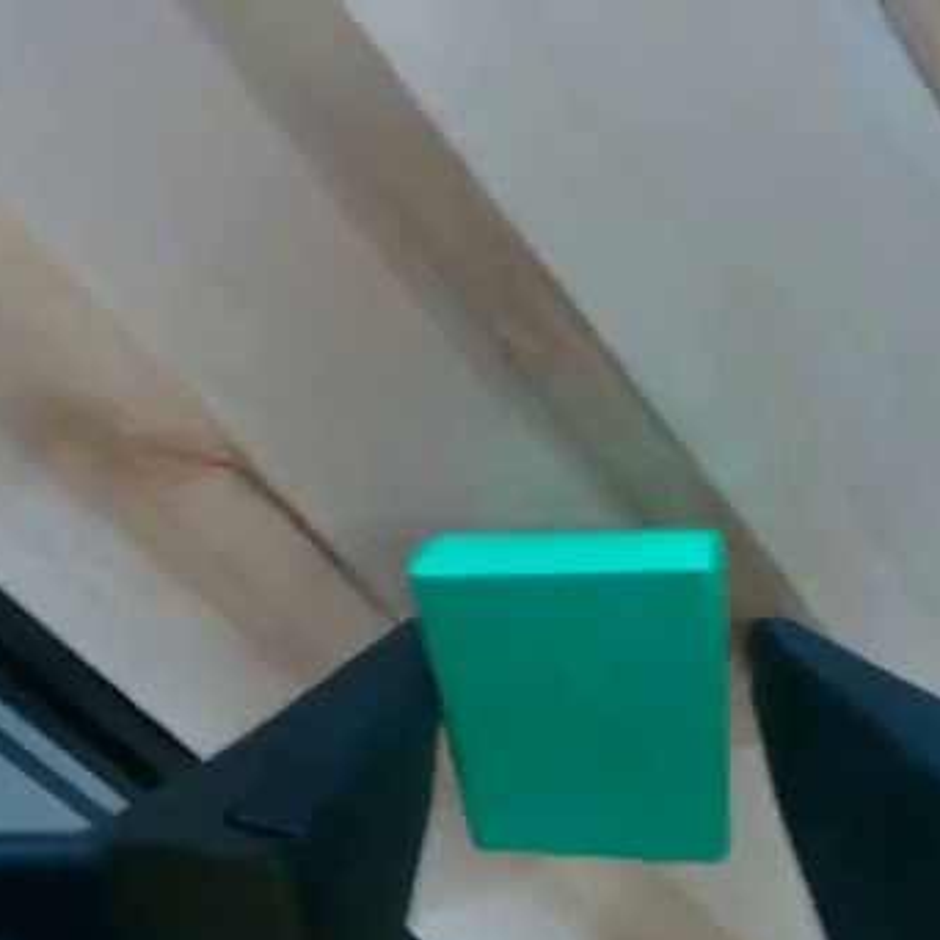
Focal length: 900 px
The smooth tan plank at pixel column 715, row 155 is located 2 in from the end effector's fingertips.
